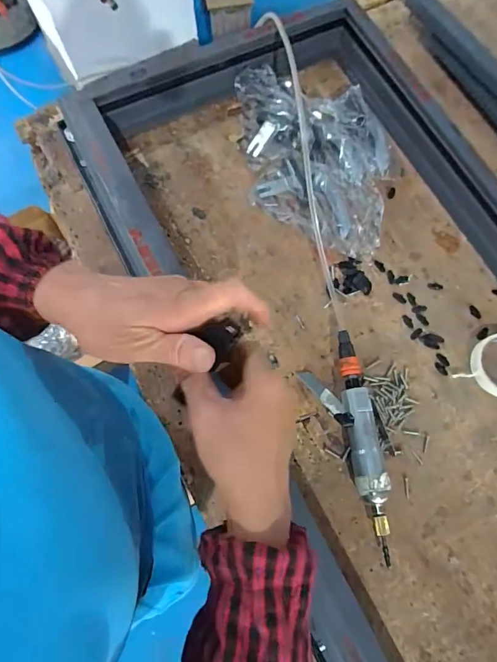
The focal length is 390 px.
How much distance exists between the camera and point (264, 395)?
26.3 centimetres

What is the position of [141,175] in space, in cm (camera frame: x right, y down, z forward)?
(-17.7, -25.5, 67.0)

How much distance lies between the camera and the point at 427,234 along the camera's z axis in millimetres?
625

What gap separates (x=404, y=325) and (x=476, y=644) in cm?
40.9

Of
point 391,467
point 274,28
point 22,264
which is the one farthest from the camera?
point 274,28

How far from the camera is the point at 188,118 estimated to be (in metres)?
0.703

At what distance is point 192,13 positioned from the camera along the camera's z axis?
58.54 inches

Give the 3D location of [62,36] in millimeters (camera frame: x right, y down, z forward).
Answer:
(-648, -1027, 1459)

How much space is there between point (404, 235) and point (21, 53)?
2.058 m

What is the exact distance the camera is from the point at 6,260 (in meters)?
0.279

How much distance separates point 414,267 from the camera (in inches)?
23.89

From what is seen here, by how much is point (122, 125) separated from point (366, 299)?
507 millimetres

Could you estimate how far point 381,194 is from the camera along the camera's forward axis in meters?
0.631

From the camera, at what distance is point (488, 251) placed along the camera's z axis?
60.8 cm

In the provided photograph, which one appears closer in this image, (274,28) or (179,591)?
(179,591)

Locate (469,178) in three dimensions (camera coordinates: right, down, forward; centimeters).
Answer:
(33.8, -23.2, 60.9)

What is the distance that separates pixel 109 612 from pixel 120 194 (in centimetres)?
52.2

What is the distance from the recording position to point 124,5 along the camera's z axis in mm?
1445

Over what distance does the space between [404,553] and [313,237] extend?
462mm

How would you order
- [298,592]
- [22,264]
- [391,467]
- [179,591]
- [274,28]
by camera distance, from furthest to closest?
[274,28], [391,467], [179,591], [22,264], [298,592]

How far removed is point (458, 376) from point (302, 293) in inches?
9.93

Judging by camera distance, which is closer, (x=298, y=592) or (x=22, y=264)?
(x=298, y=592)

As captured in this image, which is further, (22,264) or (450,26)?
(450,26)
